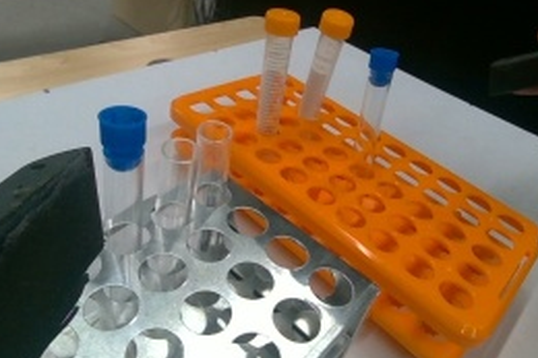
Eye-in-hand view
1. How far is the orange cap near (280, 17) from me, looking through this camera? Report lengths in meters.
about 0.269 meters
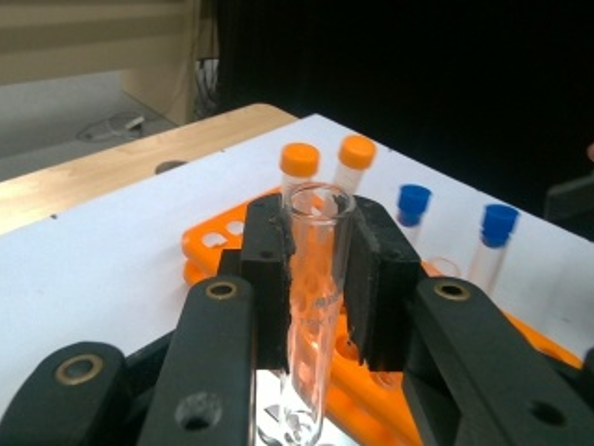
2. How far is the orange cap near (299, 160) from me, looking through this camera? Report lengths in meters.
about 0.216 meters
